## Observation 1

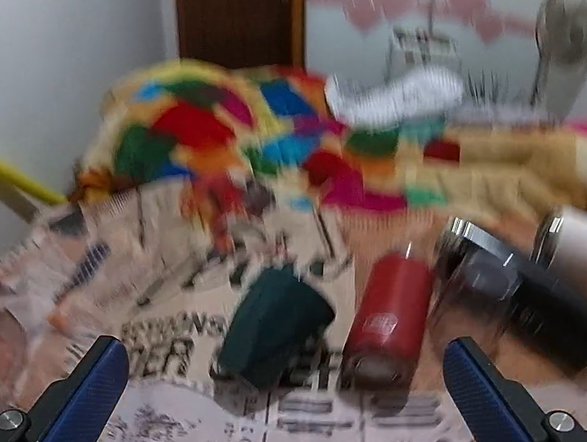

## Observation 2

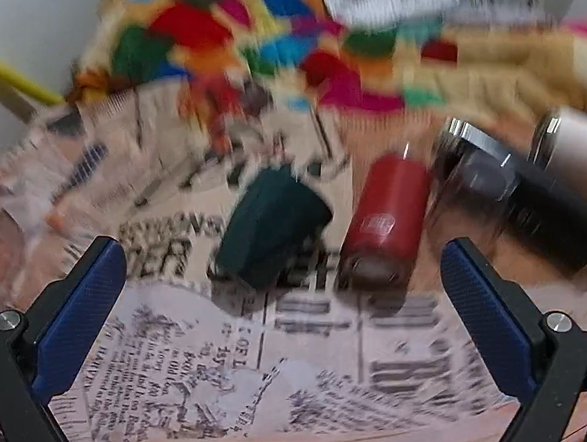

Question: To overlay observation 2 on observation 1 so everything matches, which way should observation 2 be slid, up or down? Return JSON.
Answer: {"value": "down"}

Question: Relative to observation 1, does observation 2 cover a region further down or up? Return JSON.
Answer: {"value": "down"}

